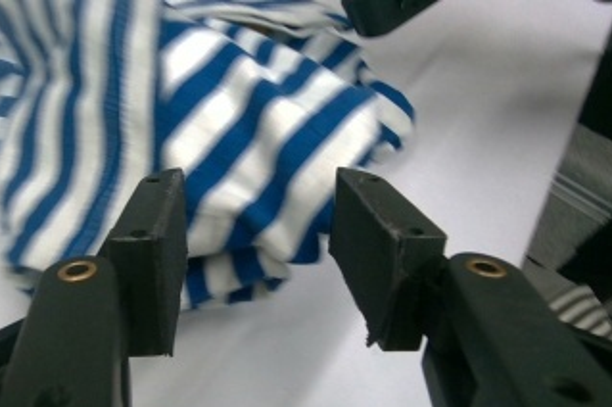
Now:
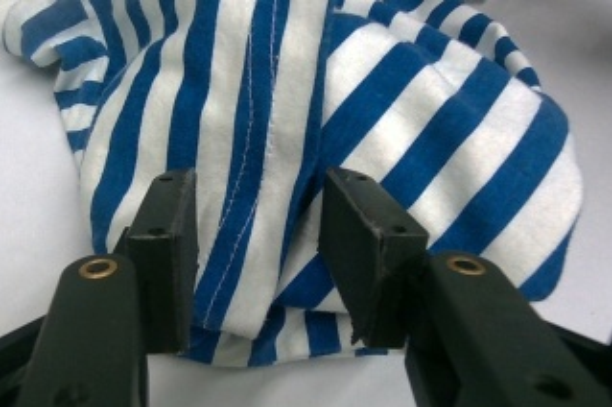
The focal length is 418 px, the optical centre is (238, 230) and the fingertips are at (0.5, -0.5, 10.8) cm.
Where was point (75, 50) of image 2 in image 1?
out of view
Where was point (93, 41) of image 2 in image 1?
[4, 62]
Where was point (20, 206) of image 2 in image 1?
out of view
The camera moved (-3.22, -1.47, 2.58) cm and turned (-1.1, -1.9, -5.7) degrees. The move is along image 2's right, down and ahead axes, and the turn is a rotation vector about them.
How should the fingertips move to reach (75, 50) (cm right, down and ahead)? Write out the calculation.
In image 1: out of view, so can't triangulate
Estimated depth ≈ 14.7 cm
Right of the camera = (x - centre x) * depth / focal length = (75 - 238) * 14.7 / 418 = -5.7 cm
Down from the camera = (y - centre y) * depth / focal length = (50 - 230) * 14.7 / 418 = -6.3 cm
Offset = (right, down, depth) - fingertips = (-5.7, -6.3, 14.7) - (0.5, -0.5, 10.8) = (-6.2, -5.8, 3.9) cm
Between the fingers? no
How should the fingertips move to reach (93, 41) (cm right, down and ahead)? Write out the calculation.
In image 1: (4, 62)
Lens distortion: small
With the camera's turn undone = (4, 62) rotated by (1.1, 1.9, 5.7) degrees = (38, 34)
Parallax in x = 38 - 93 = -55 px
Pixels from centre = 38 - 238 = -200 px
Depth = (focal length * move right - pixels from centre * move ahead) / parallax = (418 * (-3.22) - (-200) * 2.58) / (-55) = (-1345.96 - (-516)) / (-55) = -829.96 / (-55) = 15.1 cm
Right of the camera = (x - centre x) * depth / focal length = (93 - 238) * 15.1 / 418 = -5.2 cm
Down from the camera = (y - centre y) * depth / focal length = (41 - 230) * 15.1 / 418 = -6.8 cm
Offset = (right, down, depth) - fingertips = (-5.2, -6.8, 15.1) - (0.5, -0.5, 10.8) = (-5.7, -6.3, 4.3) cm
Between the fingers? no
